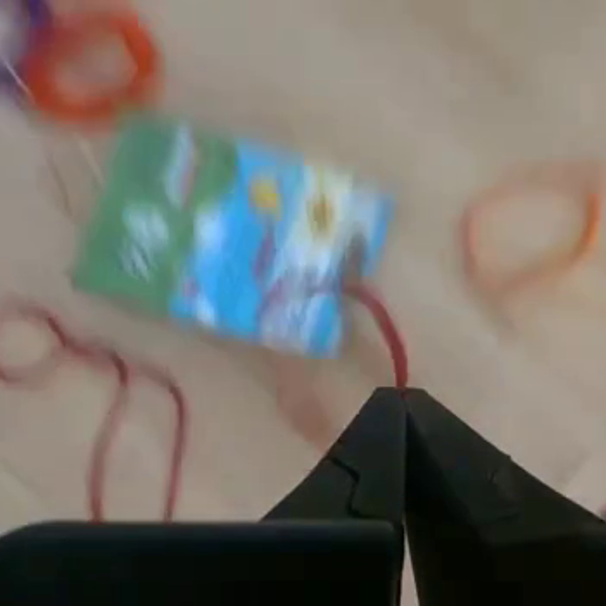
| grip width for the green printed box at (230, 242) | 104 mm |
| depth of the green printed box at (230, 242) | 220 mm |
